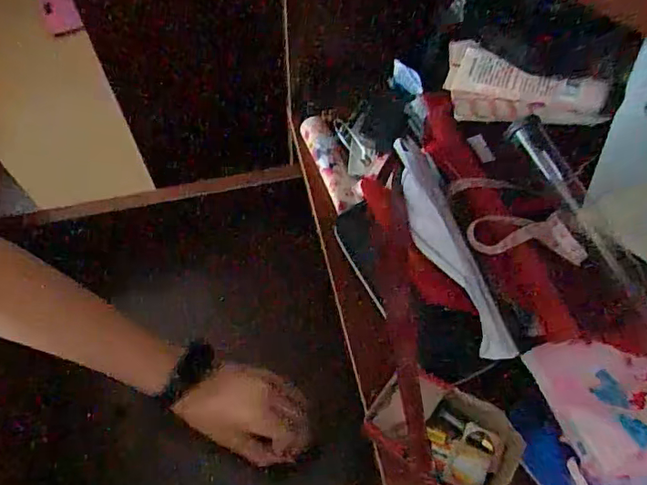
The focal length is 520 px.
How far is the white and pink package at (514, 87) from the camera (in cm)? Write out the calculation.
Edges: (445, 80), (609, 86)
True size: about 11.5 cm
Size in the image = sqrt((609 - 445)^2 + (86 - 80)^2) = 164 px
Distance = focal length * true size / size in the image = 520 * 11.5 / 164 = 36.5 cm
